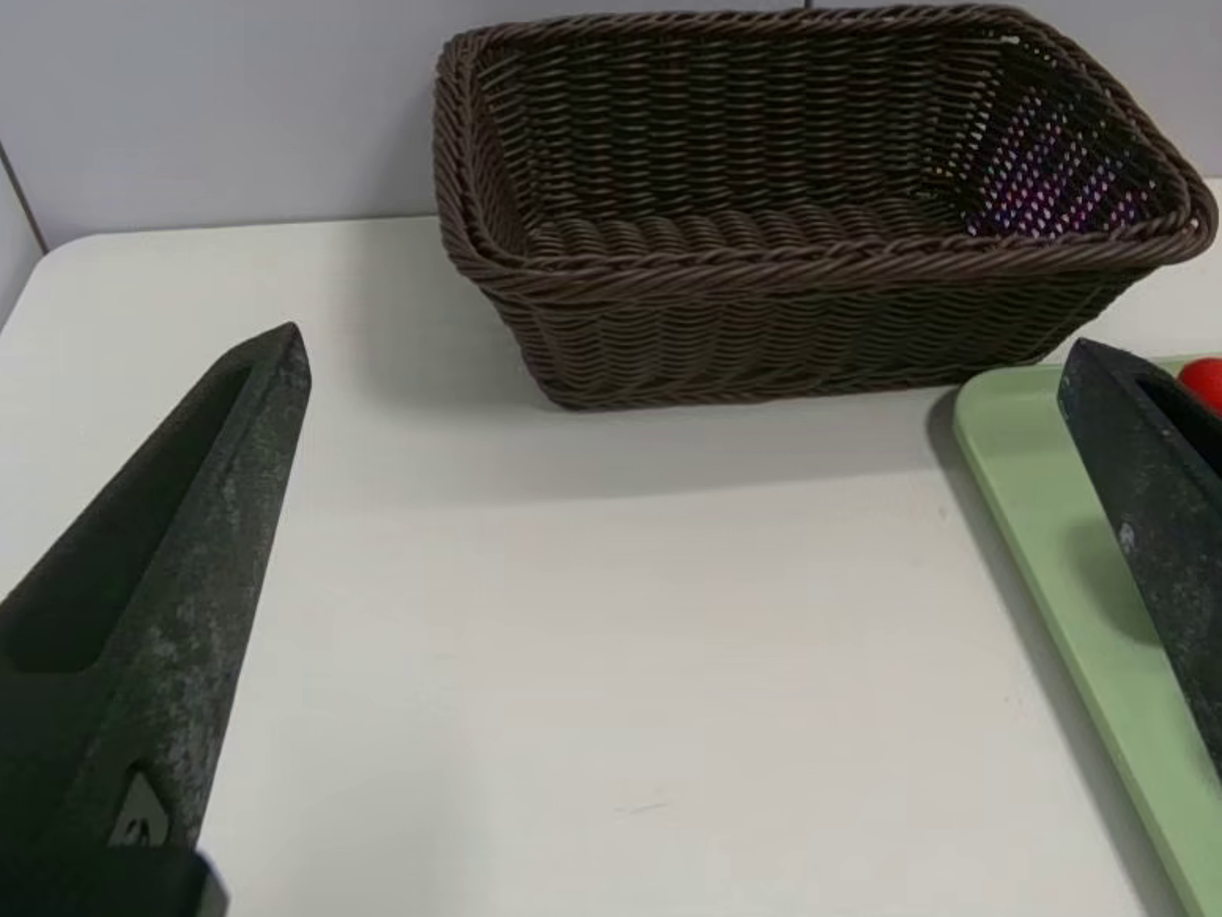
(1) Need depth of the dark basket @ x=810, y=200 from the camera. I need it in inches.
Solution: I'd say 21.3 in.
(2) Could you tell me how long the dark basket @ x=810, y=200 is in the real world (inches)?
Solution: Looks like 11.6 in.
